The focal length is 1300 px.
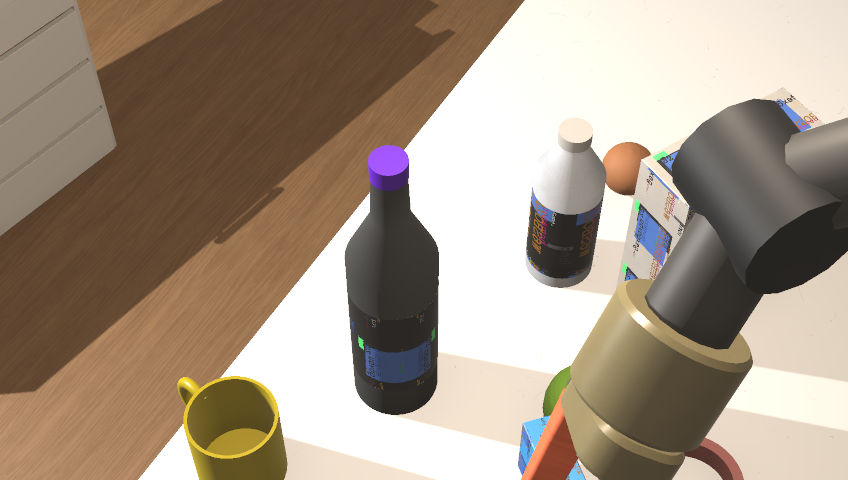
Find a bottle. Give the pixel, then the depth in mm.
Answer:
[393,294], 1019 mm

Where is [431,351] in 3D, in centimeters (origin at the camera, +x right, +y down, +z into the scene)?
(0.6, 9.6, 111.5)

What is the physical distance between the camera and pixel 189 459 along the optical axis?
1137mm

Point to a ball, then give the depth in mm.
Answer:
(624, 166), 1284 mm

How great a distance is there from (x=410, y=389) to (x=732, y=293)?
58.1 cm

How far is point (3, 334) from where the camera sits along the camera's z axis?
2263 mm

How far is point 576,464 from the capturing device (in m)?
1.050

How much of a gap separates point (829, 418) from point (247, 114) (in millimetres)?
1648

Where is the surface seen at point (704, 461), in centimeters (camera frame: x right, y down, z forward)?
(24.5, 19.4, 113.3)

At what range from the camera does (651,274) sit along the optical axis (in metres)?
1.148

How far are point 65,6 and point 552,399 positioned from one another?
1426 millimetres

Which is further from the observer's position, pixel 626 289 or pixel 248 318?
pixel 248 318

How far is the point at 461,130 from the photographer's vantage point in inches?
54.30

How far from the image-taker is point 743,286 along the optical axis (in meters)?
0.584

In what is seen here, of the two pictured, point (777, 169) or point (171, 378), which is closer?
point (777, 169)

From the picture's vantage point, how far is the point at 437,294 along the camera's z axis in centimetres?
106.9

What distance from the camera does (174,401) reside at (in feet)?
7.148

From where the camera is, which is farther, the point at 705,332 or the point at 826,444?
the point at 826,444

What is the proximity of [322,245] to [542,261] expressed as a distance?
1.193 metres
